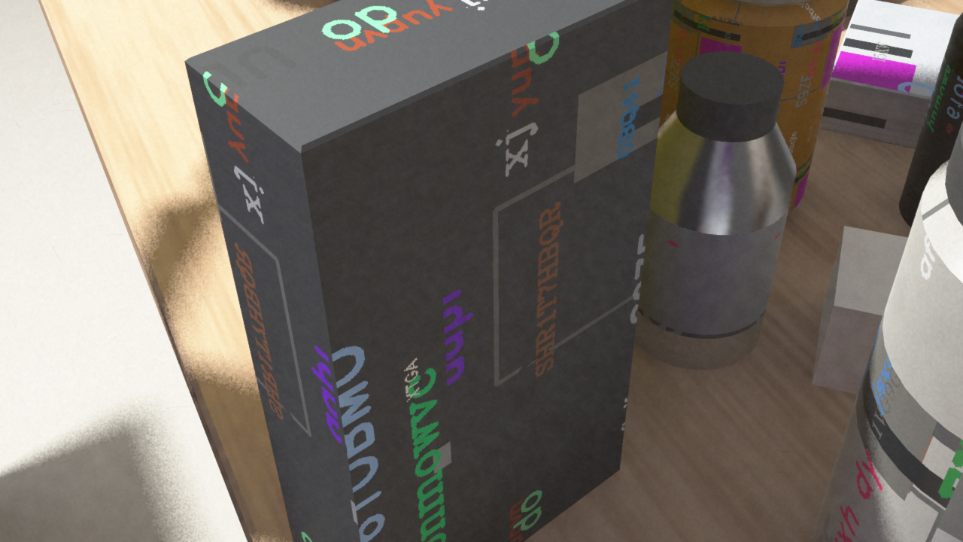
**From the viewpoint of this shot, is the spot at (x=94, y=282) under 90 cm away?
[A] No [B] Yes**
[A] No

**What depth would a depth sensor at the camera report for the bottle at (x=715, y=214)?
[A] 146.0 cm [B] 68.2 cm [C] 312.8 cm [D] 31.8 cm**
[D] 31.8 cm

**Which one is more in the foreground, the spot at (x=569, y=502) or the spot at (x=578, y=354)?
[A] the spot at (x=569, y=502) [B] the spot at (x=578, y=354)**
[B] the spot at (x=578, y=354)

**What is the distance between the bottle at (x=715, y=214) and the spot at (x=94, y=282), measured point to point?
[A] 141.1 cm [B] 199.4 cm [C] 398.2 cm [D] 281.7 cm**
[A] 141.1 cm

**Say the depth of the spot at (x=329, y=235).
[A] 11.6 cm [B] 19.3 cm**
[B] 19.3 cm

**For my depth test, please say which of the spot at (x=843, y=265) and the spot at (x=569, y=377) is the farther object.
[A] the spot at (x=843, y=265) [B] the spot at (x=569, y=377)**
[A] the spot at (x=843, y=265)

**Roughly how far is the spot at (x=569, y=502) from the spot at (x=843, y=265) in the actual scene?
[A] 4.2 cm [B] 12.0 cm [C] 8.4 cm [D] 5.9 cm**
[B] 12.0 cm

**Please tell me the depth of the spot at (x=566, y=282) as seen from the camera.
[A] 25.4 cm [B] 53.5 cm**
[A] 25.4 cm

